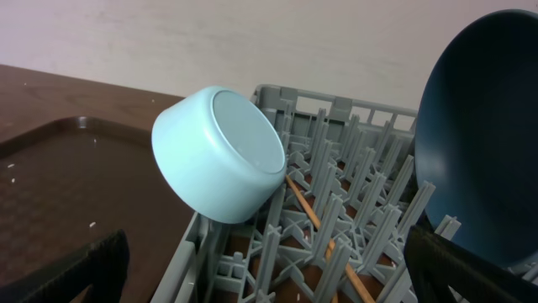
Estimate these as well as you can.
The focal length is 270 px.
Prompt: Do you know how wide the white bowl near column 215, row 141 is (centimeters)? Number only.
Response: 10.2

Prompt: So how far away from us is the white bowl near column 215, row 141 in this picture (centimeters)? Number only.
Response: 18.2

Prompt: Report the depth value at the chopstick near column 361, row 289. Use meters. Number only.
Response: 0.232

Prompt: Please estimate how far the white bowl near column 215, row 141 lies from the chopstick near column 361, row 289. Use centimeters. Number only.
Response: 17.8

